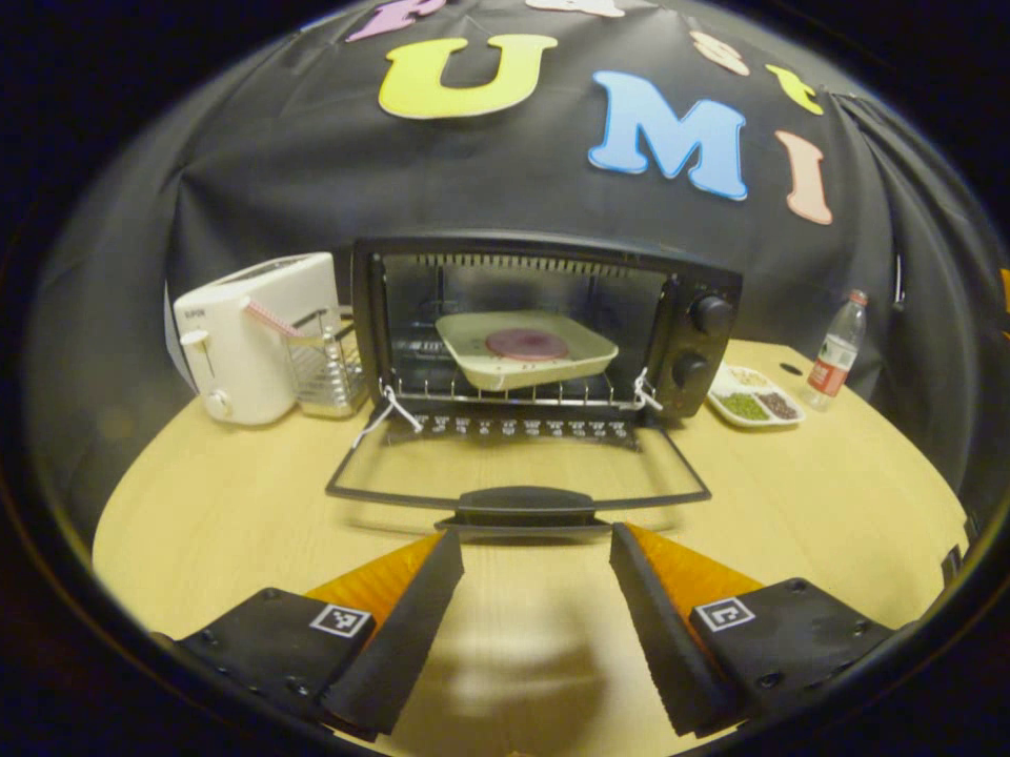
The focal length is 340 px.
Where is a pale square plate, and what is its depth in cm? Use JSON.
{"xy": [496, 376], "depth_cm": 27.0}
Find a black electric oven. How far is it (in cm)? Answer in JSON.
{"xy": [694, 315], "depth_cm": 27.5}
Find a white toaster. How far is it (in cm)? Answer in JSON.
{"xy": [247, 336], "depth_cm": 24.2}
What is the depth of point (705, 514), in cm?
24.4
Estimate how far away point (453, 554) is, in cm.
13.4
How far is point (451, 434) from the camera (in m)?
0.328
